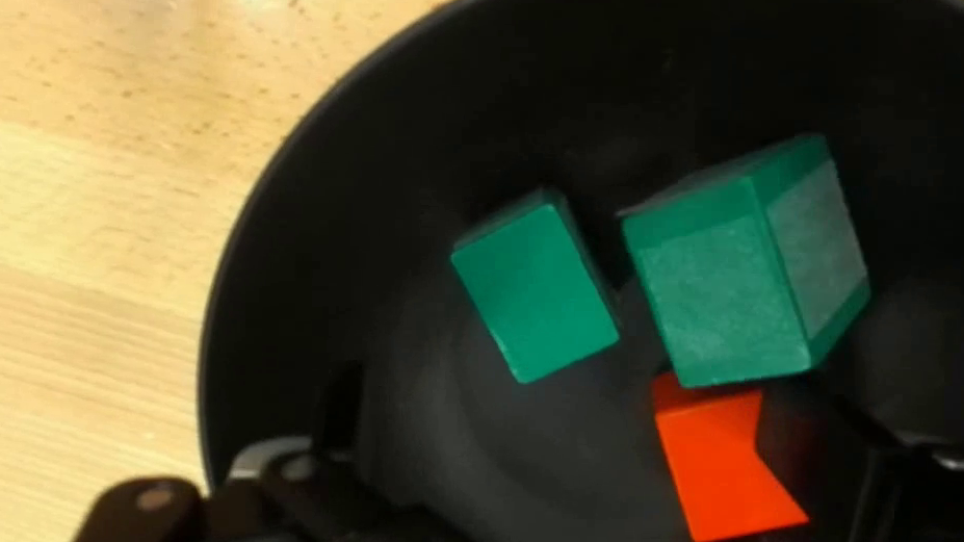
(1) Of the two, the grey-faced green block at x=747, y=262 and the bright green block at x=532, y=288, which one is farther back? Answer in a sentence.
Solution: Comparing the grey-faced green block at x=747, y=262 with the bright green block at x=532, y=288, the object at greater depth is the bright green block.
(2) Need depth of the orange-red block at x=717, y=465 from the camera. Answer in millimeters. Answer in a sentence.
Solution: The camera is separated from the orange-red block at x=717, y=465 by 174 millimeters.
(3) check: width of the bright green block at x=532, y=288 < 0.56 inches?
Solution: No.
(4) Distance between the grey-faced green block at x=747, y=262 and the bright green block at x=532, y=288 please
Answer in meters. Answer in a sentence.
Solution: Measured in 3D, the distance from the grey-faced green block at x=747, y=262 to the bright green block at x=532, y=288 is 0.048 meters.
